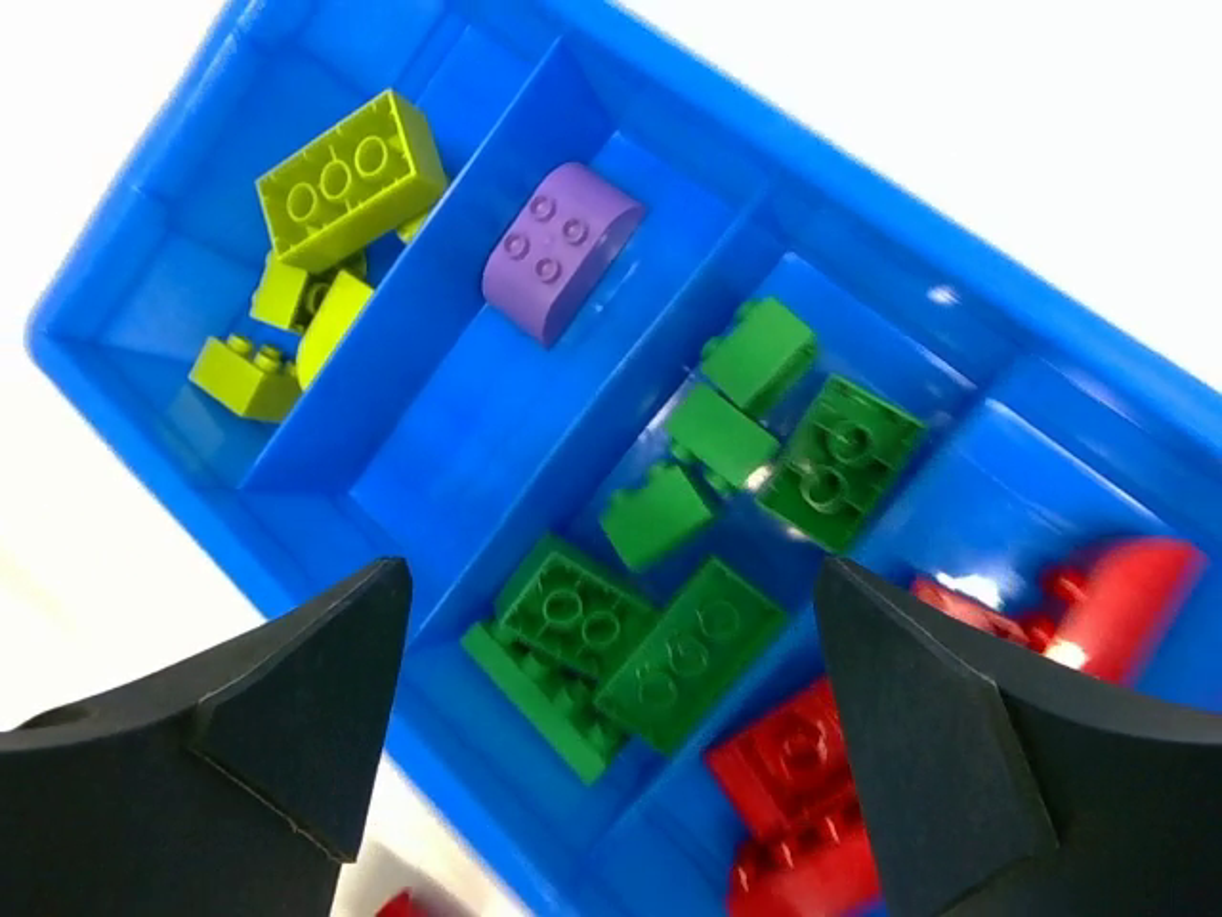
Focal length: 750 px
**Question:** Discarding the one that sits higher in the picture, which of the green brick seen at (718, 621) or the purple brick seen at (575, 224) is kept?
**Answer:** The green brick.

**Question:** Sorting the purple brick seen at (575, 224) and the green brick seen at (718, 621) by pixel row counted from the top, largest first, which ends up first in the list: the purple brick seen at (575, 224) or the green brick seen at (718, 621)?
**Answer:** The green brick.

